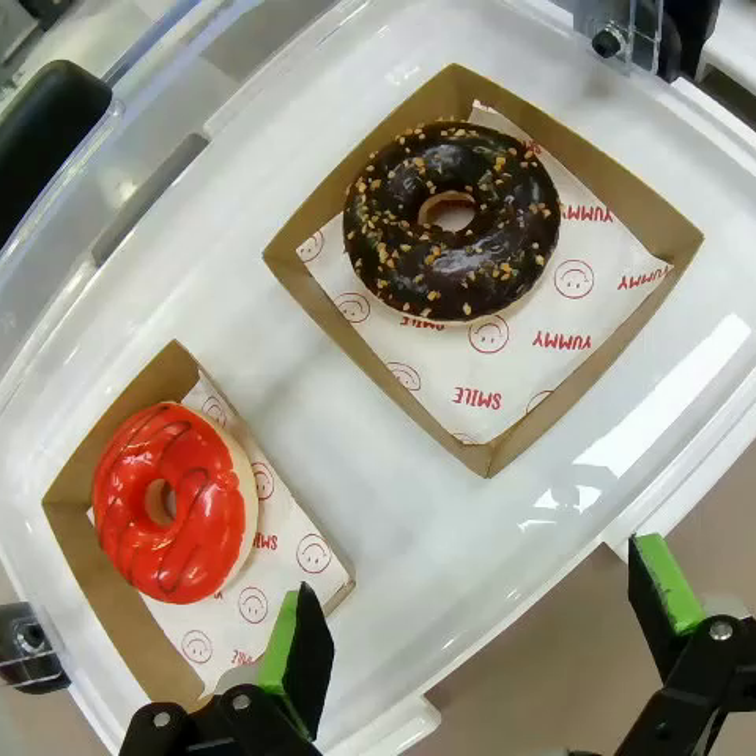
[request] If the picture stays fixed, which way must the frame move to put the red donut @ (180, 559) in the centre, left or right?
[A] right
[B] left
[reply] [B] left
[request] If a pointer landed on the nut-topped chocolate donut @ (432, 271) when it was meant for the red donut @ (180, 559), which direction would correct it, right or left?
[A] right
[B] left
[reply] [B] left
